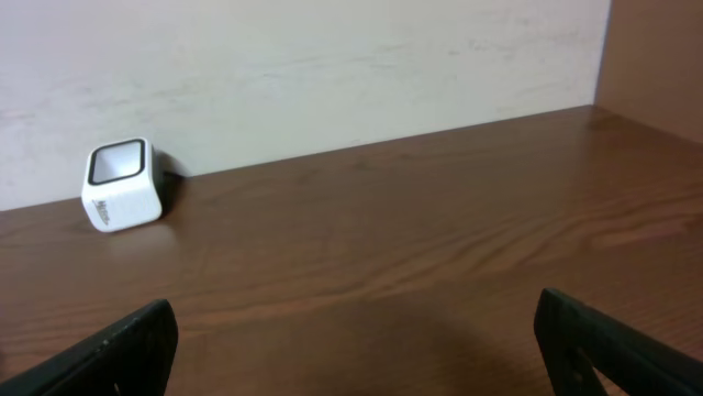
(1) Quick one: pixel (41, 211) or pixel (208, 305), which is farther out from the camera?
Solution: Pixel (41, 211)
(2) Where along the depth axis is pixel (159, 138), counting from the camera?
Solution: 54.7 centimeters
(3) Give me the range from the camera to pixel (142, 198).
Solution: 45.5 centimeters
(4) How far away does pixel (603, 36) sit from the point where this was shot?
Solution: 56.4 centimeters
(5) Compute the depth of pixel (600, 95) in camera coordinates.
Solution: 59.8 centimeters
